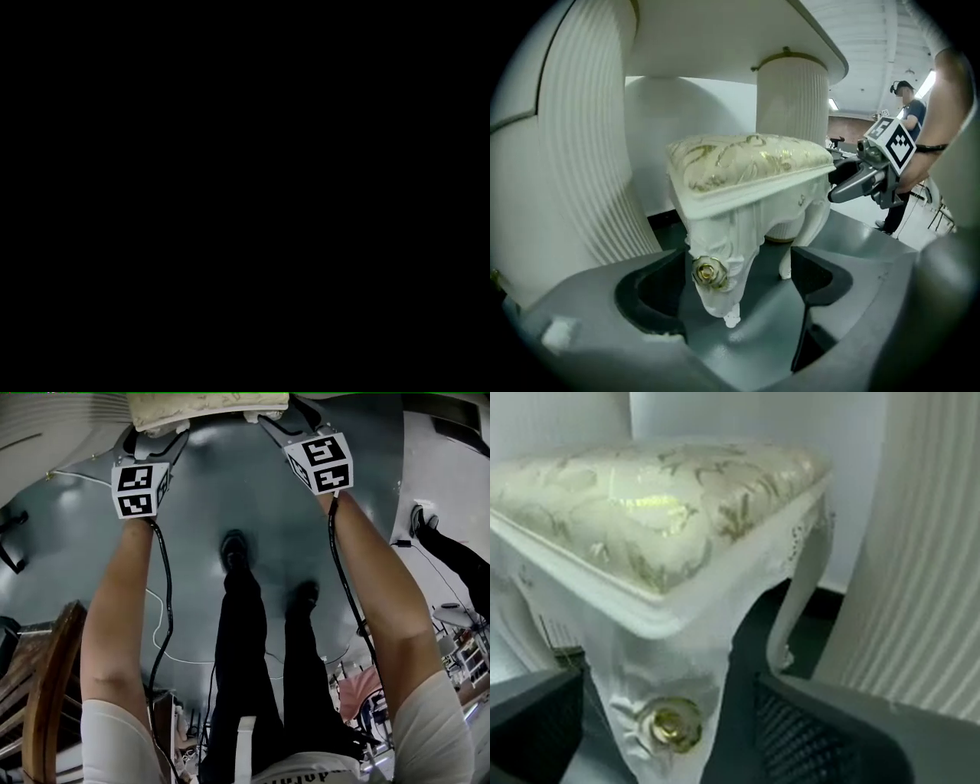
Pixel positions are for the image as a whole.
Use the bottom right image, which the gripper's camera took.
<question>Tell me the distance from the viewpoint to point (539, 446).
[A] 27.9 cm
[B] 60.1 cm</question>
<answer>A</answer>
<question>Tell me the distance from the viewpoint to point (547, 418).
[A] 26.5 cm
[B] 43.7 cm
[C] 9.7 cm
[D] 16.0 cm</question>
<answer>A</answer>
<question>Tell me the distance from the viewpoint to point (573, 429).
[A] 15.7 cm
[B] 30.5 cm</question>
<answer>B</answer>
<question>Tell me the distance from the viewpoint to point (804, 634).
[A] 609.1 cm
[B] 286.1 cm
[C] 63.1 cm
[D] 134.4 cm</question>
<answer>C</answer>
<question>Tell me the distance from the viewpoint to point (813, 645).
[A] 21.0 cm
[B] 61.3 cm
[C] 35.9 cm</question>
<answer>B</answer>
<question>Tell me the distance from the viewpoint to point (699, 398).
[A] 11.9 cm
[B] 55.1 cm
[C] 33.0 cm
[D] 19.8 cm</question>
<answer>B</answer>
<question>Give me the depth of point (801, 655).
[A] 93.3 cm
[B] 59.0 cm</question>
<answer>B</answer>
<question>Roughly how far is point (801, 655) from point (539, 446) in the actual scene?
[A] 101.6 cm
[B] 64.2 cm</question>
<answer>B</answer>
